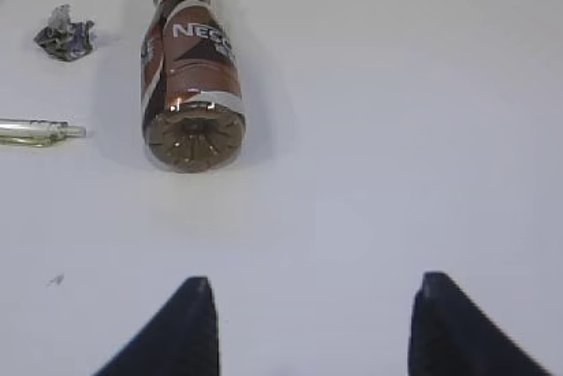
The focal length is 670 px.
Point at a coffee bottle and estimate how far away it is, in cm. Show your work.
Pixel: (193, 97)
Endpoints: (143, 66), (234, 62)
Apparent span = sqrt((234 - 143)^2 + (66 - 62)^2) = 91 px
Physical span: about 5.3 cm
Distance = focal length * physical span / apparent span = 670 * 5.3 / 91 = 39.0 cm
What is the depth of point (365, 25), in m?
0.496
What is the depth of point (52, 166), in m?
0.400
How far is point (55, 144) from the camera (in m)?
0.409
